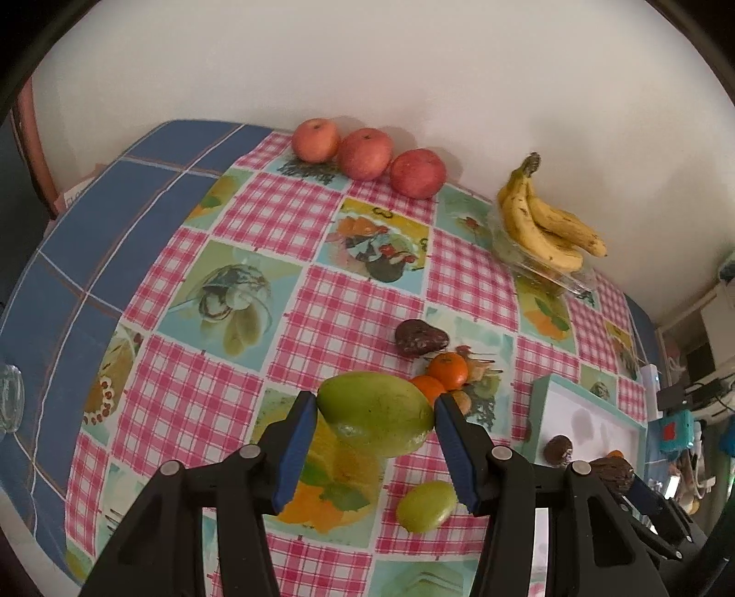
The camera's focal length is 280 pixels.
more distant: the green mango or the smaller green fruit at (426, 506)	The smaller green fruit.
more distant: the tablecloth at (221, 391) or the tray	The tray.
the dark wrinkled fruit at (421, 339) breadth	0.033 m.
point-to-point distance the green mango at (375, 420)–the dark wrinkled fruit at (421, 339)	0.147 m.
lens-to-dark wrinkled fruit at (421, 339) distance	0.245 m.
